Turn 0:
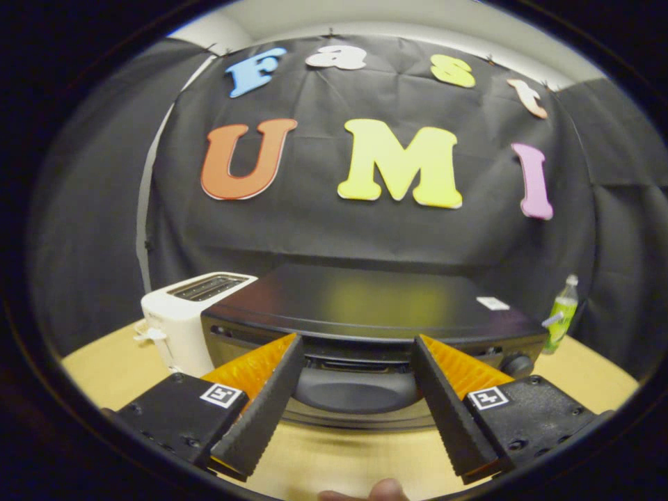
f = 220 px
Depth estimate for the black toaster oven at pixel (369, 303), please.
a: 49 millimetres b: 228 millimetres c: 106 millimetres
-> b: 228 millimetres
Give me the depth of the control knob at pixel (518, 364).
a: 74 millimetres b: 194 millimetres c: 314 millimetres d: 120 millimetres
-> d: 120 millimetres
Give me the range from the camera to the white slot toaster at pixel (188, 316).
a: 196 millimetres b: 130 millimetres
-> a: 196 millimetres
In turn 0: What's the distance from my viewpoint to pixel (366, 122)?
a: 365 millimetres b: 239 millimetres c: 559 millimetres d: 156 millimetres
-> c: 559 millimetres
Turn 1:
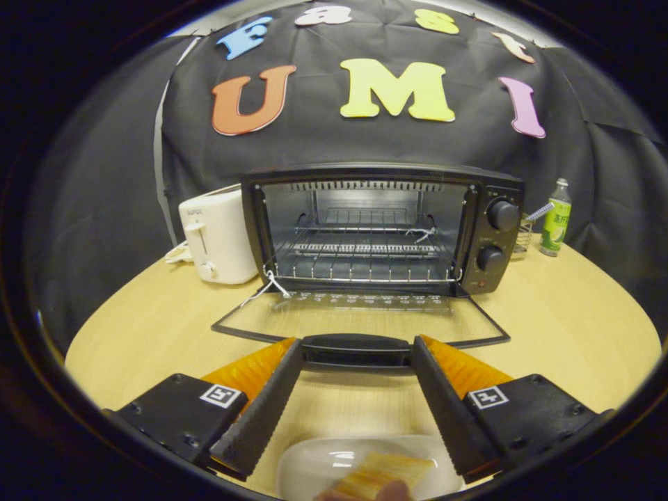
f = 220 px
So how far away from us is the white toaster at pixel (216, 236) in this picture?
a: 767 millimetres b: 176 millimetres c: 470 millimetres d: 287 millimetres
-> d: 287 millimetres
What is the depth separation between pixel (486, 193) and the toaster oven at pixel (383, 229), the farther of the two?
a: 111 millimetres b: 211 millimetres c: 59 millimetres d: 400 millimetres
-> b: 211 millimetres
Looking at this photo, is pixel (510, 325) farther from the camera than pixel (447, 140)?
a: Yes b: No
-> b: No
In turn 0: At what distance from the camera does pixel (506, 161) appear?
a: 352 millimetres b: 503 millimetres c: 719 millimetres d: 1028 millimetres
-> b: 503 millimetres
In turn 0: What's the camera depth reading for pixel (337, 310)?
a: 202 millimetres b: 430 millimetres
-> a: 202 millimetres
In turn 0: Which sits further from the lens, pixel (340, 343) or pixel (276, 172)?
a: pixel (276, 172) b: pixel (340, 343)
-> a: pixel (276, 172)
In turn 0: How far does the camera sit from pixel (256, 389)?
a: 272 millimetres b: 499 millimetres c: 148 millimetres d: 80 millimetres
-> d: 80 millimetres
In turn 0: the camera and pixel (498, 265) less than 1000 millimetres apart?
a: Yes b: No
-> a: Yes
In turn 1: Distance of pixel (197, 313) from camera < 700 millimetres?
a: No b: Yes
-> b: Yes
